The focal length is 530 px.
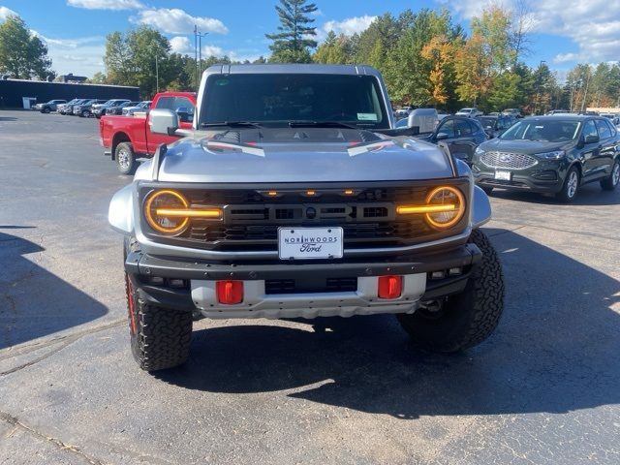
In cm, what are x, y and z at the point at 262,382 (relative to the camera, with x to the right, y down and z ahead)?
(-30, 93, 328)

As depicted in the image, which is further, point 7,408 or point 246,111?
point 246,111

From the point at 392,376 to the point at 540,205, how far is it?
7.69 meters

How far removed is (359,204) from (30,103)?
68714 mm

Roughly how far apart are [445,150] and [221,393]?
1.94 meters

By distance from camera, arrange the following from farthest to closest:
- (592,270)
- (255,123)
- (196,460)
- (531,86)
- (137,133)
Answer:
1. (531,86)
2. (137,133)
3. (592,270)
4. (255,123)
5. (196,460)

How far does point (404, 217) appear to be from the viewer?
2.77m

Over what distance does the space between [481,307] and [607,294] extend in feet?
7.93

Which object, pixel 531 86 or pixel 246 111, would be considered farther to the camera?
pixel 531 86

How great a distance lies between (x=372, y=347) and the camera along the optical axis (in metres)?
3.79

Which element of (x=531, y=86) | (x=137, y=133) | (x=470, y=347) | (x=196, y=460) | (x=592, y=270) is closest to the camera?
(x=196, y=460)

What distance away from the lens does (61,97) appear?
65562 mm

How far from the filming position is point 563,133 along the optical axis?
10.7 m

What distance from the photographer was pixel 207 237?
269 cm

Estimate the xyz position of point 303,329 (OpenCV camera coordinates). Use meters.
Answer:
(-0.05, 0.75, 4.06)

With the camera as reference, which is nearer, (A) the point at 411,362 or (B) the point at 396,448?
(B) the point at 396,448

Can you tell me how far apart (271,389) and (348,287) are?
2.98ft

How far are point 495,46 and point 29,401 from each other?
151 feet

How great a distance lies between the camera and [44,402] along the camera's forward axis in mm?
3014

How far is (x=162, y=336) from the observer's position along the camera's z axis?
3100 mm

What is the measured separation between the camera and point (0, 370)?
11.0 feet

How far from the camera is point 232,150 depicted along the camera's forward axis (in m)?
2.96

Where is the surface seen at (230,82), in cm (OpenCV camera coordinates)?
(-69, -129, 457)
